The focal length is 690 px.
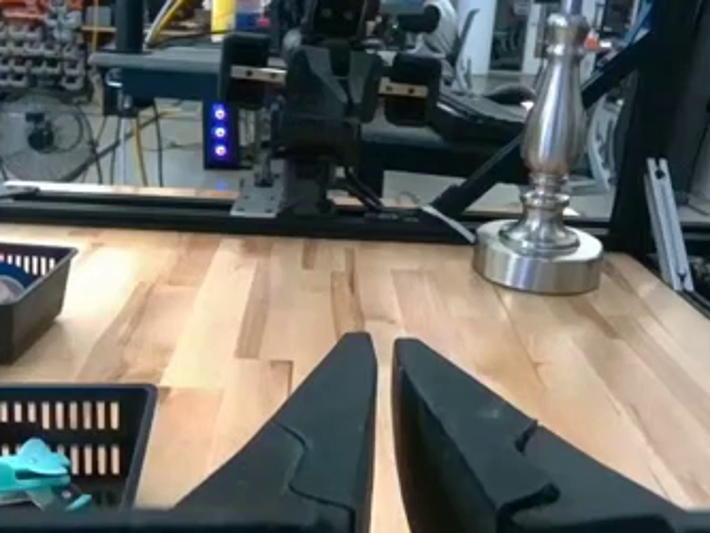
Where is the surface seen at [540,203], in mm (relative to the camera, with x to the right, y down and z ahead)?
(131, -45, 497)

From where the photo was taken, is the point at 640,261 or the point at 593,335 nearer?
the point at 593,335

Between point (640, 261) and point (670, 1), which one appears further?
point (670, 1)

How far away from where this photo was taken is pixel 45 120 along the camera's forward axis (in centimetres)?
319.4

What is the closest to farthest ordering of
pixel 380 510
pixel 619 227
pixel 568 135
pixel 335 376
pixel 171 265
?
pixel 335 376, pixel 380 510, pixel 171 265, pixel 568 135, pixel 619 227

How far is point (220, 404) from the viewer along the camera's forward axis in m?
0.35

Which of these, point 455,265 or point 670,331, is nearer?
point 670,331

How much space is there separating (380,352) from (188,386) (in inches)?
4.29

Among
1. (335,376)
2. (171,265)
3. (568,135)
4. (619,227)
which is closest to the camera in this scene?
(335,376)

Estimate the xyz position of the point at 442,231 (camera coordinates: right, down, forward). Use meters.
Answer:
(0.068, -0.028, 0.550)

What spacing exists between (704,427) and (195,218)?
375 millimetres

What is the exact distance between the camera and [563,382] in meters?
0.38

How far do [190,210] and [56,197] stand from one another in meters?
0.12

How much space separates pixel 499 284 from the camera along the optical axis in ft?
1.58

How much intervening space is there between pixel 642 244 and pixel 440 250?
20.2cm

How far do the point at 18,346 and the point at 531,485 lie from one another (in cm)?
36.1

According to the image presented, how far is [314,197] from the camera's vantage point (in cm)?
58.5

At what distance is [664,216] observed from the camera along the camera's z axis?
57.5 centimetres

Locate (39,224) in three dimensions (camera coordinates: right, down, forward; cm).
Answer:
(-25.5, -3.4, 54.1)

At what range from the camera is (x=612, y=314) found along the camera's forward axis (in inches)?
17.72

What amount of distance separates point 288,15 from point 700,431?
1.329 ft

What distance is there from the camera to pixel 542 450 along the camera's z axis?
0.07 metres

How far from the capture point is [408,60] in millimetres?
579
